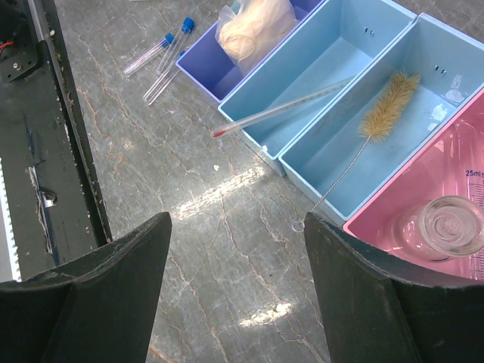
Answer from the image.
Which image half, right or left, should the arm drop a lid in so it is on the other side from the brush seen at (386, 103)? left
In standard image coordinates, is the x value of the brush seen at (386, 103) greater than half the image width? yes
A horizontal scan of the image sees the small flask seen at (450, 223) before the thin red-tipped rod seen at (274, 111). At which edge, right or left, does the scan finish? left
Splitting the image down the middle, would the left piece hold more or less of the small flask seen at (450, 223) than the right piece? less
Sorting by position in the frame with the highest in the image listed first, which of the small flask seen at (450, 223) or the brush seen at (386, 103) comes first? the brush
